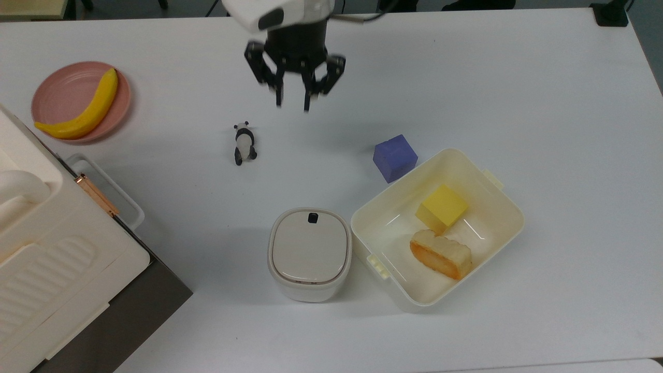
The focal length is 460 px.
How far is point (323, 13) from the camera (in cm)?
53.2
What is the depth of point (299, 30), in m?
0.546
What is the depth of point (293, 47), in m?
0.567
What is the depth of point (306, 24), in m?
0.550
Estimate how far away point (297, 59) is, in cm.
61.5
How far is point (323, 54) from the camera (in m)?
0.608
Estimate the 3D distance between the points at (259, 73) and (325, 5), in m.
0.161
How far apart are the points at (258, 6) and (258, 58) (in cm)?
13.3
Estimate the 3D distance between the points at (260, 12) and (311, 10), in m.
0.060
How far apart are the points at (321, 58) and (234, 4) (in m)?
0.144
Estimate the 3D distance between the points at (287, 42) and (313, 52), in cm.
3.6
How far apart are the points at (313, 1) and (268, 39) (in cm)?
9.8
